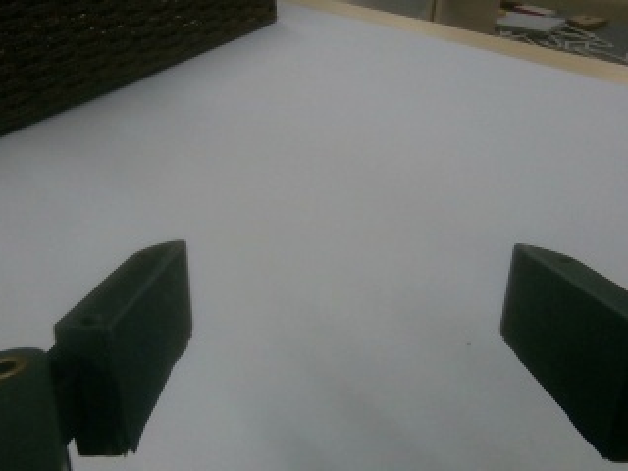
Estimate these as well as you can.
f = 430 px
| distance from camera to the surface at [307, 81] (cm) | 40.7 |
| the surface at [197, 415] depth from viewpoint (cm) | 18.5 |
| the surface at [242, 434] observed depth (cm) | 17.9 |
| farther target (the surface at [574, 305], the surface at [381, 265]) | surface at [381, 265] |
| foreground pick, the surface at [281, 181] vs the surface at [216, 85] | surface at [281, 181] |
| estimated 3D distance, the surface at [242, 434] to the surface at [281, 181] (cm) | 17.2 |
